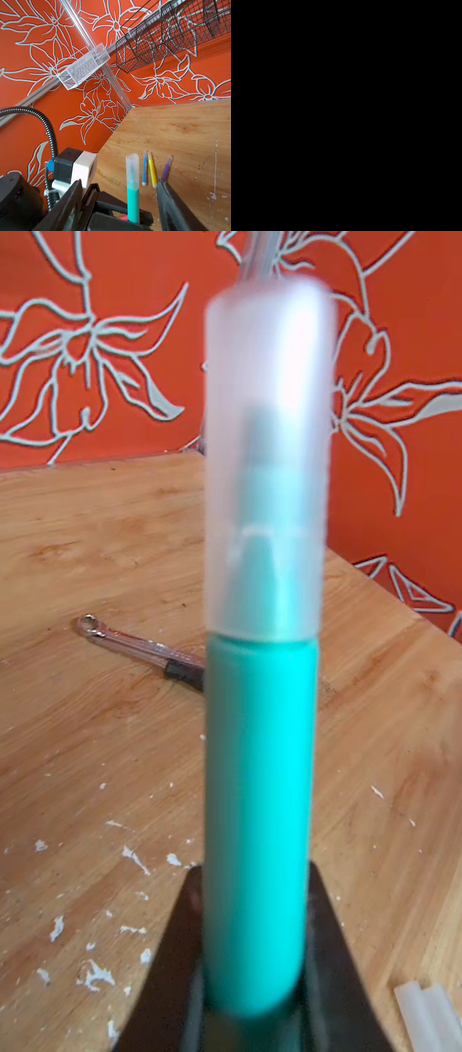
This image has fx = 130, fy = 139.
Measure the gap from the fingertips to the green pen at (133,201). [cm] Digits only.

7.9

